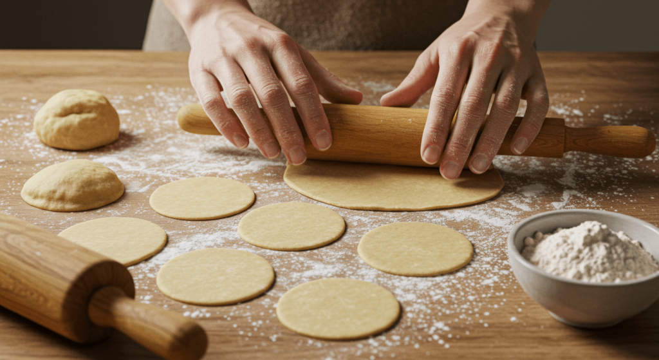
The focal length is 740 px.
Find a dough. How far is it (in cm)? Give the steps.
Position in the image: (389, 186)
Edges: (284, 180), (499, 190)
Size in pixels = √((499 − 284)² + (190 − 180)²) = 215 px
True size ≈ 17.5 cm
Depth = focal length × true size ÷ size in pixels = 740 × 17.5 ÷ 215 = 60.2 cm
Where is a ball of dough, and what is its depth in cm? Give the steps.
Position in the image: (73, 187)
Edges: (20, 192), (121, 184)
Size in pixels = √((121 − 20)² + (192 − 184)²) = 101 px
True size ≈ 7.8 cm
Depth = focal length × true size ÷ size in pixels = 740 × 7.8 ÷ 101 = 57.1 cm
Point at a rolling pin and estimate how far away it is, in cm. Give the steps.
Position in the image: (410, 123)
Edges: (180, 123), (654, 143)
Size in pixels = √((654 − 180)² + (143 − 123)²) = 474 px
True size ≈ 39.5 cm
Depth = focal length × true size ÷ size in pixels = 740 × 39.5 ÷ 474 = 61.7 cm
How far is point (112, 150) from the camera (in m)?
0.674
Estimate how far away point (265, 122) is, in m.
0.621
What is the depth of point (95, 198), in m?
0.570
